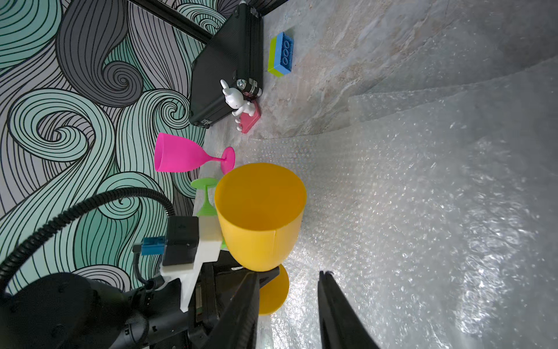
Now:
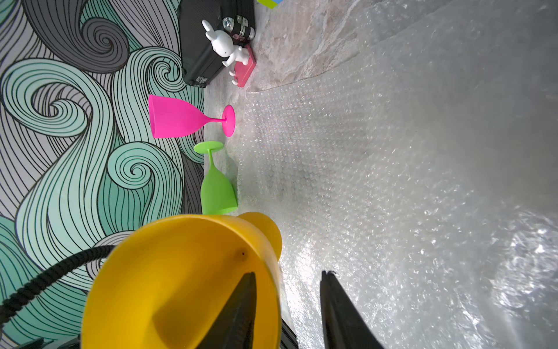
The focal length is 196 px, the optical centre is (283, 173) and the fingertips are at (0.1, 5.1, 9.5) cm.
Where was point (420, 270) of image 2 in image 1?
[402, 306]
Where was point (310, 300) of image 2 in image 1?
[298, 346]
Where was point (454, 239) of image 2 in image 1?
[424, 277]
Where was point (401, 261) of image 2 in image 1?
[386, 299]
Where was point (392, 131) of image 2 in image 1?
[376, 188]
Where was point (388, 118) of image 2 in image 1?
[373, 177]
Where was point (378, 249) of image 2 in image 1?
[366, 289]
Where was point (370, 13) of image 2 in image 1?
[359, 100]
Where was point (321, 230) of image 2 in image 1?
[313, 270]
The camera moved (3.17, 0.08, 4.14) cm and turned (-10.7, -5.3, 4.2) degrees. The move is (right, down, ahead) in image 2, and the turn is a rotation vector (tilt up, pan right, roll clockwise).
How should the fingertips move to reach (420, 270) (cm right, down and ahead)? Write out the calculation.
Same point in image 1: (402, 306)
Lens distortion: small, but non-square pixels can throw off triangulation
Depth ≈ 19.4 cm
Right of the camera ≈ 13.6 cm
Down from the camera ≈ 9.1 cm
Offset = (right, down, depth) − fingertips = (13.6, 9.1, 19.4) − (0.1, 5.1, 9.5) = (13.5, 4.0, 9.9) cm
Between the fingers? no
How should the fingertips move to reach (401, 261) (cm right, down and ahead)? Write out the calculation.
Same point in image 1: (386, 299)
Lens distortion: small, but non-square pixels can throw off triangulation
Depth ≈ 20.8 cm
Right of the camera ≈ 12.5 cm
Down from the camera ≈ 8.8 cm
Offset = (right, down, depth) − fingertips = (12.5, 8.8, 20.8) − (0.1, 5.1, 9.5) = (12.4, 3.7, 11.3) cm
Between the fingers? no
